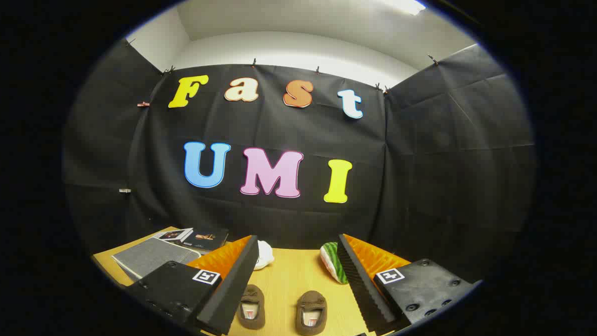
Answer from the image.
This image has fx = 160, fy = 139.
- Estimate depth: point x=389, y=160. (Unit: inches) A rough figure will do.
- About 39 in.
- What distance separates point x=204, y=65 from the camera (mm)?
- 926 mm or so.
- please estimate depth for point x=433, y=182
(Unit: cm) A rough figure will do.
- Roughly 64 cm.
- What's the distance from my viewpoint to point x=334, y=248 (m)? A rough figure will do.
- 0.59 m or so.
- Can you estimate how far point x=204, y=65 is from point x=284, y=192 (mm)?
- Looks like 1352 mm.
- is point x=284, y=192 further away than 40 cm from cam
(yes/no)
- yes
